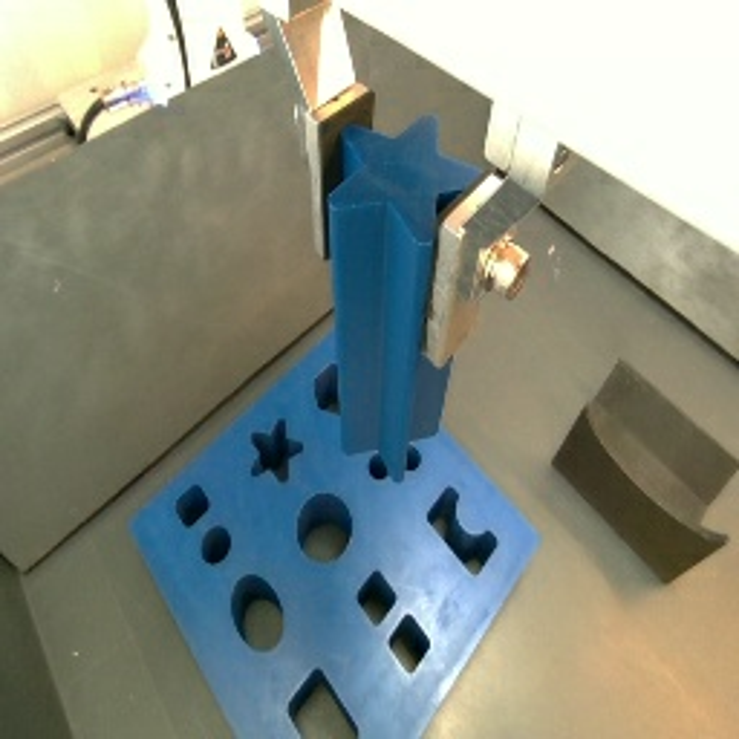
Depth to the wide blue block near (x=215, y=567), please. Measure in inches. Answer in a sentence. It's 13.2 inches away.
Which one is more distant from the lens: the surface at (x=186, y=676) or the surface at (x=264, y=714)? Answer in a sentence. I think the surface at (x=186, y=676).
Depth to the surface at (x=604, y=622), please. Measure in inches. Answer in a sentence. It's about 14.6 inches away.
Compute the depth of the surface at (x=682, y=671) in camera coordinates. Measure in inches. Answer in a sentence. I'd say 14.0 inches.
